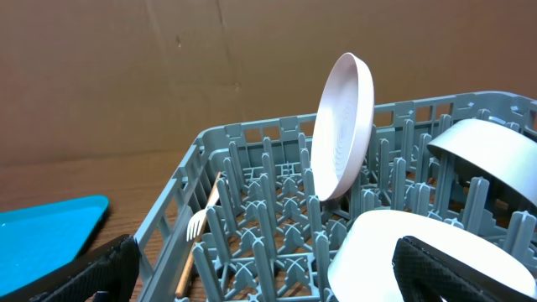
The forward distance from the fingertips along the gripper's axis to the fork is one hundred eighty-three millimetres.
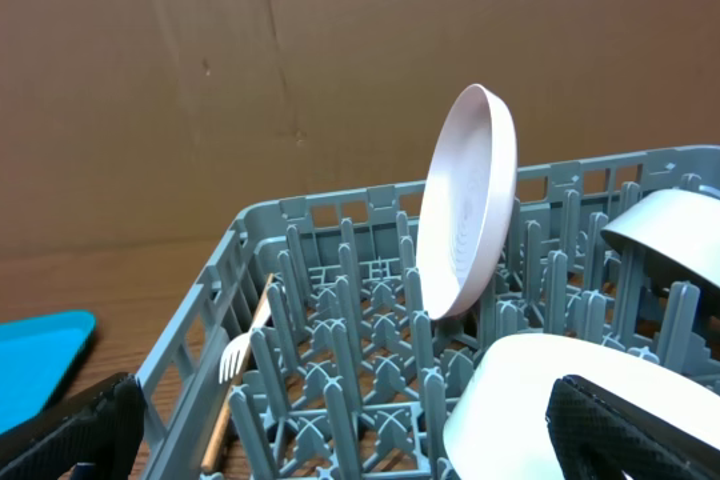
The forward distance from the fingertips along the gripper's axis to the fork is one hundred eighty-three millimetres.
